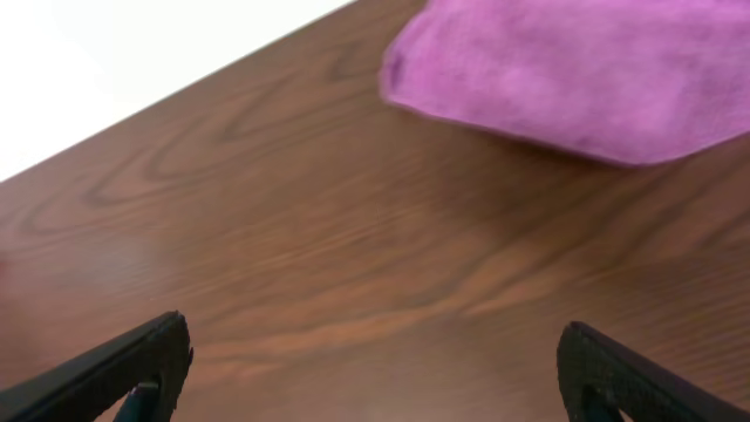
1. To get my fingers lined up with the lilac cloth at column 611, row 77, which way and how far do I move sideways?
A. left by 155 millimeters B. right by 155 millimeters
B
2. In the hand cam, gripper up or down to aim squarely at the lilac cloth?
A. down B. up
B
3. What advance is still needed to bring the fingertips level with the lilac cloth?
A. 189 millimeters B. 126 millimeters
A
